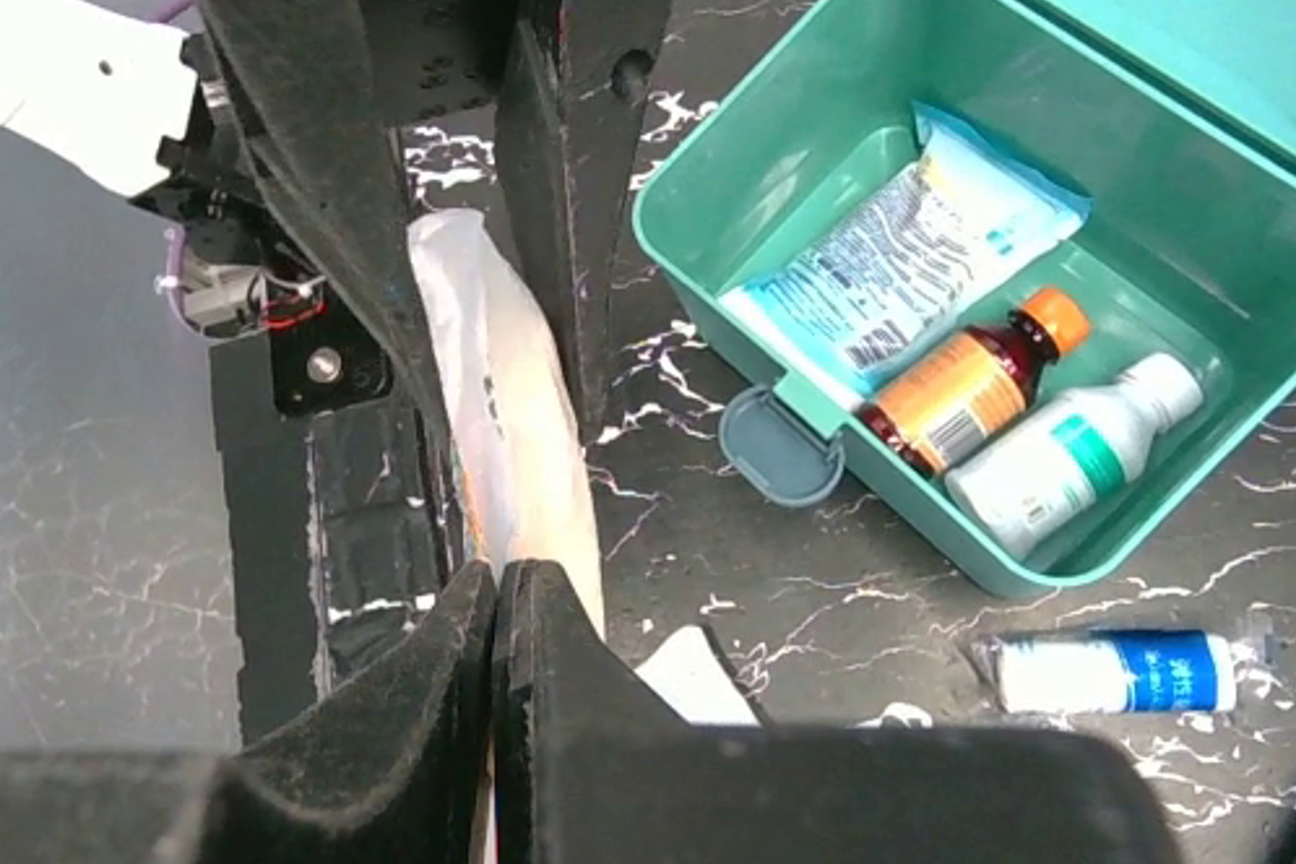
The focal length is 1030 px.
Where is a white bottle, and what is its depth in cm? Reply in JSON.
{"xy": [1081, 448], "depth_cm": 40.3}
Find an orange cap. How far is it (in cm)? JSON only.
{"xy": [1052, 305], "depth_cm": 42.6}
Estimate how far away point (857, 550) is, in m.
0.466
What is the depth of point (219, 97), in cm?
44.3
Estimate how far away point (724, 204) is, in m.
0.449
